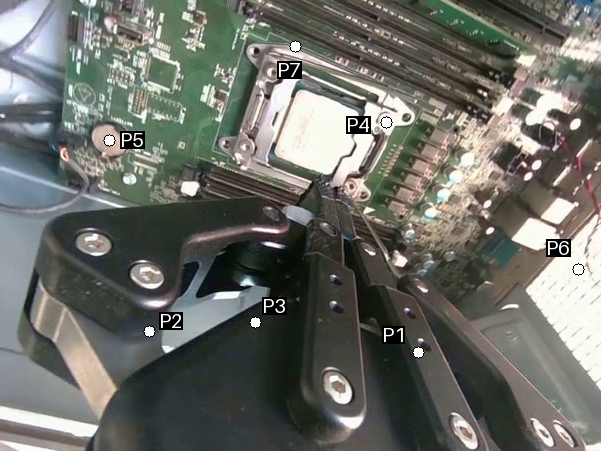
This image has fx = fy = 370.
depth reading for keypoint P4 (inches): 8
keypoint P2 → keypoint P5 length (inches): 7
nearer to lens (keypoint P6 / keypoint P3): keypoint P3
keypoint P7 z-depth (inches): 8
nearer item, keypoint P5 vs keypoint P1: keypoint P1
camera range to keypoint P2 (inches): 3
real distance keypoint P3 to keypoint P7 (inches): 7
